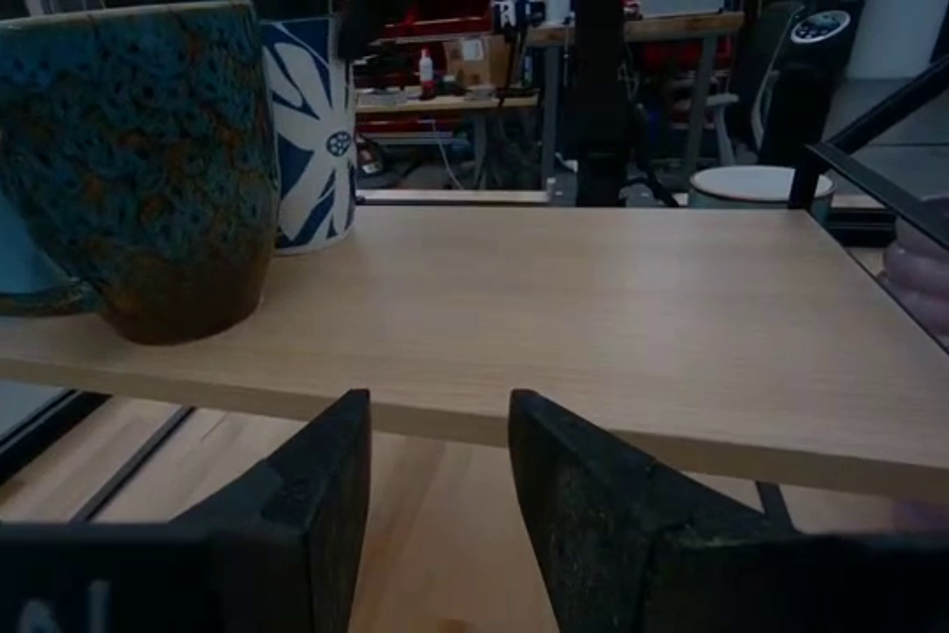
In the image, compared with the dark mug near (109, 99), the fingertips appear lower.
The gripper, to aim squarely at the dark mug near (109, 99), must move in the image up.
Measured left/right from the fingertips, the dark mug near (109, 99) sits 9.3 centimeters to the left.
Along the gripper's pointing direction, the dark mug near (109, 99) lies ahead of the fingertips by 7.8 centimeters.
